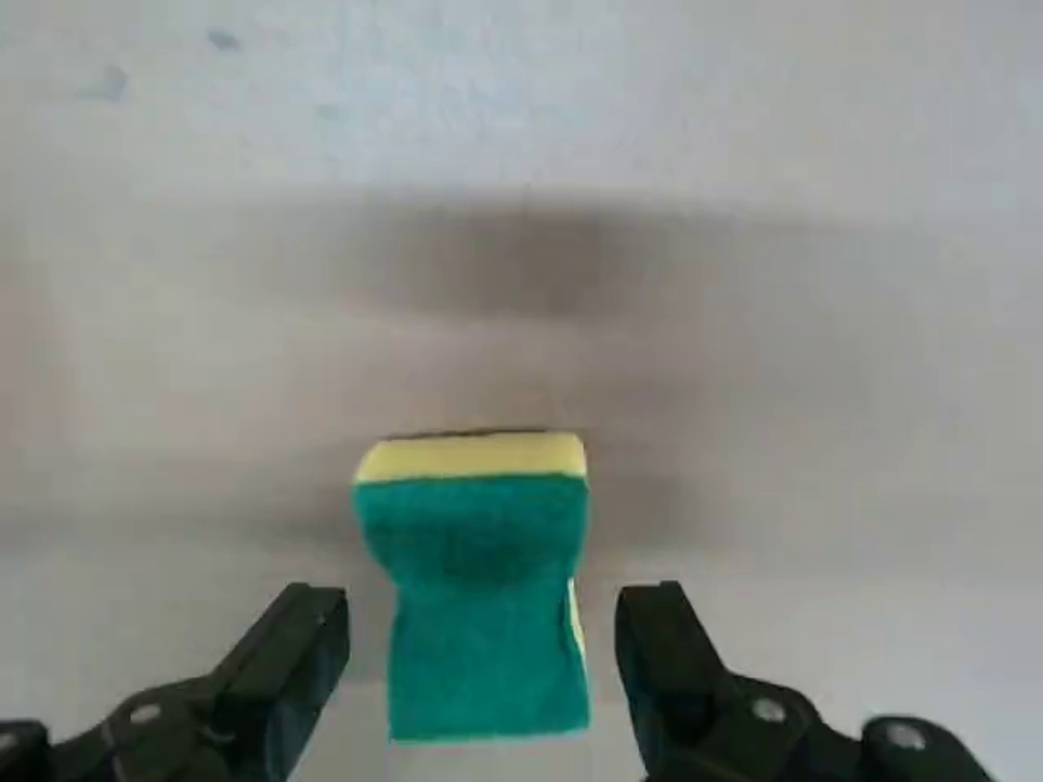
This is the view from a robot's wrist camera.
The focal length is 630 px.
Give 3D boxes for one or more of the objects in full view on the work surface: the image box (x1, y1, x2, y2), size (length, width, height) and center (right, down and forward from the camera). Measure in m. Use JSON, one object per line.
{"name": "green and yellow sponge", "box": [354, 432, 590, 740], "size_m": [0.093, 0.063, 0.034], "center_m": [-0.012, 0.061, 0.200]}

